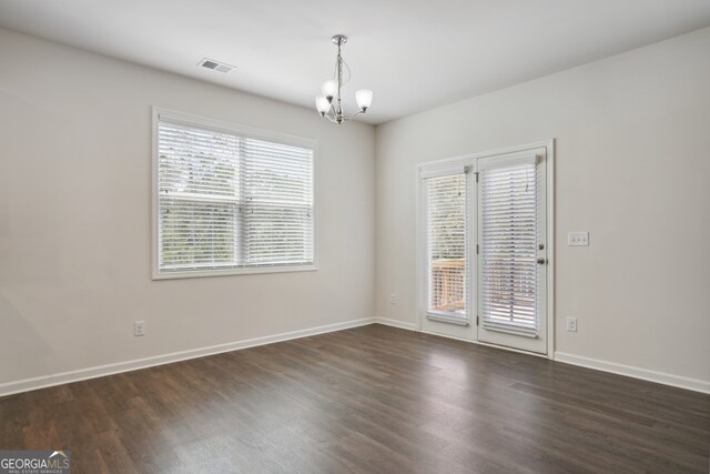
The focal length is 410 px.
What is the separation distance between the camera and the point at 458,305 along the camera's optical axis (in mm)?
4871

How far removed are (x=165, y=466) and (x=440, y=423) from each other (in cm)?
163

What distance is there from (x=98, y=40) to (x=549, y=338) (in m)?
4.87

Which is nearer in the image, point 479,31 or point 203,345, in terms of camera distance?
point 479,31

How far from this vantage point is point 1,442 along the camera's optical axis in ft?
7.88

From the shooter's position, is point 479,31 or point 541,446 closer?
point 541,446

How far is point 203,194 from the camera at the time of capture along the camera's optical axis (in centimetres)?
423

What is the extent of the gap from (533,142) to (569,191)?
0.64 meters

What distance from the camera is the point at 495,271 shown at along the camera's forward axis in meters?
4.50

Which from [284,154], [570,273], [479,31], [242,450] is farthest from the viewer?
[284,154]

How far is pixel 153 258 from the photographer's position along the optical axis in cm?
388

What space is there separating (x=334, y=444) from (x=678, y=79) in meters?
3.82

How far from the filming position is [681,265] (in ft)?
10.8

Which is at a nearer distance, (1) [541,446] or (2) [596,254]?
(1) [541,446]

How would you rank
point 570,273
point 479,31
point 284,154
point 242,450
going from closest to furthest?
1. point 242,450
2. point 479,31
3. point 570,273
4. point 284,154

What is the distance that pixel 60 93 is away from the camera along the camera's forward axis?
11.3 ft

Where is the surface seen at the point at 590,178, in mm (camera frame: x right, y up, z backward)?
(2190, 546, -3801)

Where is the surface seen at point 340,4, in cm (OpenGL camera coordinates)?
(-11, 164, -289)

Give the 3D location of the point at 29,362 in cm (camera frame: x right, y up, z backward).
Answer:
(-260, -100, -327)

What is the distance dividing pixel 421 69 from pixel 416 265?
96.1 inches

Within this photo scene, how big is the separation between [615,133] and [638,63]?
23.4 inches

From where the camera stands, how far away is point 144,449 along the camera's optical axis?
2.34 m

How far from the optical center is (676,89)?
3.34m
